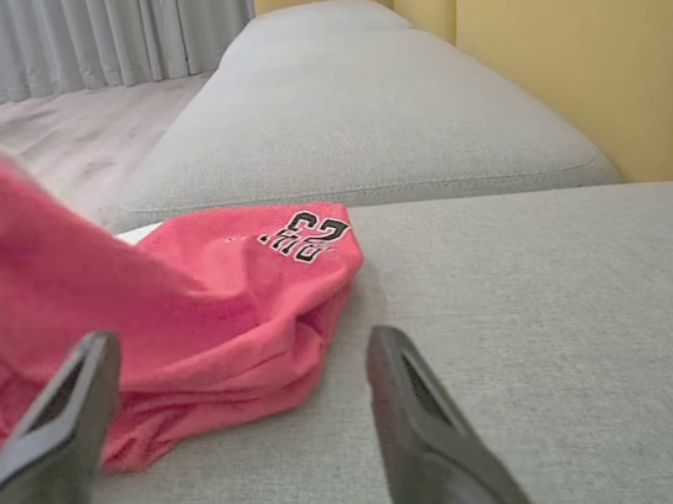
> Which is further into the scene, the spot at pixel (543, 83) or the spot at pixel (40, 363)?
The spot at pixel (543, 83)
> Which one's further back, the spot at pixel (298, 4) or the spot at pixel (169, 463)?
The spot at pixel (298, 4)
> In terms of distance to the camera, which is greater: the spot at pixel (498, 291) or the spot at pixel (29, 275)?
The spot at pixel (498, 291)
